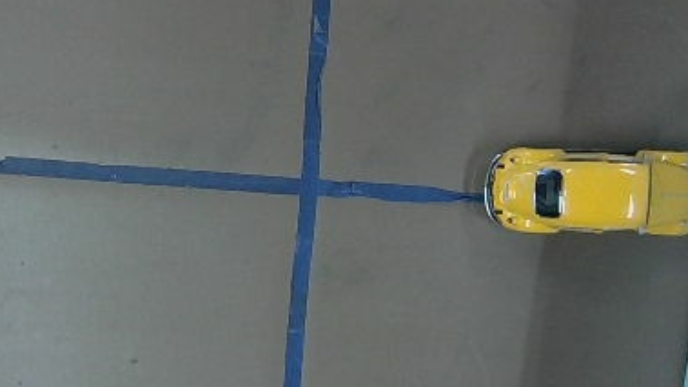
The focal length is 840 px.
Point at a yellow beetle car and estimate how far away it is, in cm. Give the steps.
Location: (547, 191)
Edge pixels: (595, 231), (597, 153)
Size in pixels = √((597 - 595)² + (231 - 153)²) = 78 px
Physical size ≈ 4.3 cm
Distance = focal length · physical size / size in pixels = 840 · 4.3 / 78 = 46.3 cm
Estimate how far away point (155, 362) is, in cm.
49.5
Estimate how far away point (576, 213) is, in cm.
45.7
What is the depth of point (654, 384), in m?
0.503
